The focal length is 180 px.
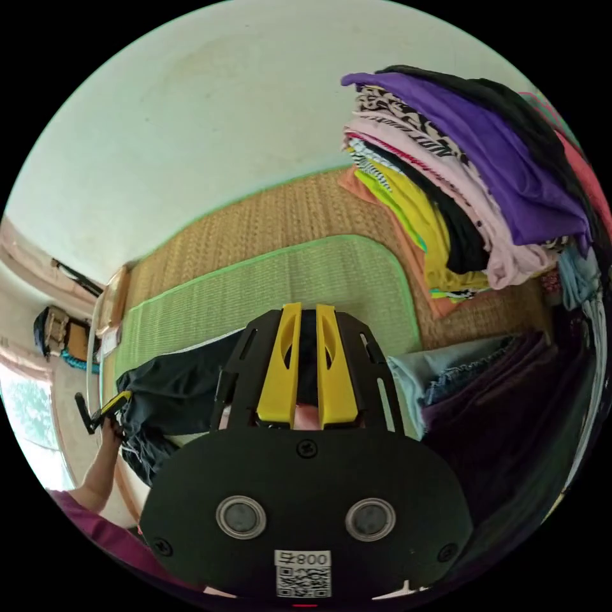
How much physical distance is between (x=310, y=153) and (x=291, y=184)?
4.32 inches

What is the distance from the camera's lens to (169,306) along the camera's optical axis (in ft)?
1.491

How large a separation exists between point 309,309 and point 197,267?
0.377 meters

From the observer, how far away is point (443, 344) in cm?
24.8

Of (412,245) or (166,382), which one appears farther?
(166,382)

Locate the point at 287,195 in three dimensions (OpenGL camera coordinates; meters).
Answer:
(-0.062, 0.324, -0.442)

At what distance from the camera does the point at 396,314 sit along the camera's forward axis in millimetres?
282

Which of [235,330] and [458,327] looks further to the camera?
[235,330]

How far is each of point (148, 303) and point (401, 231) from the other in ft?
2.611

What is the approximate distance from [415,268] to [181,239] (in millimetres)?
731

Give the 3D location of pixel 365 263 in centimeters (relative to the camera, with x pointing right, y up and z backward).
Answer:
(10.6, 9.0, -32.3)

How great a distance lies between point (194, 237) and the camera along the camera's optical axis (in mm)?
507

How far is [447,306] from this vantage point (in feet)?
0.760

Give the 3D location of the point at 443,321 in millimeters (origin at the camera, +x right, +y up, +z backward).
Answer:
(229, -18, -257)

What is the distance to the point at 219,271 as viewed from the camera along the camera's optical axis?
42.2cm

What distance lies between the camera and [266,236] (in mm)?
411

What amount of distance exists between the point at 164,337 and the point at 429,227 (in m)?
0.658

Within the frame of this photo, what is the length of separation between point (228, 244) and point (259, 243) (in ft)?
0.346

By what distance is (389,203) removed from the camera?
0.856 feet

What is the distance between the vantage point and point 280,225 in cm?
41.1
